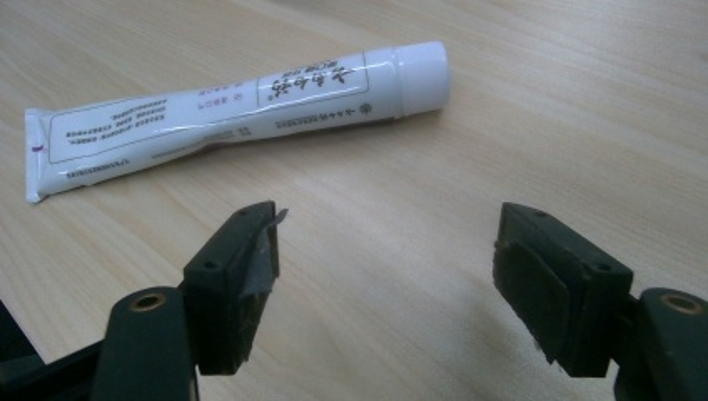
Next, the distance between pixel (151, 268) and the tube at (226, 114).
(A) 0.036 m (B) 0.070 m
B
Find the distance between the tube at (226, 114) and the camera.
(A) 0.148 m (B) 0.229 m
A
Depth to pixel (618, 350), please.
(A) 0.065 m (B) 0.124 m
A
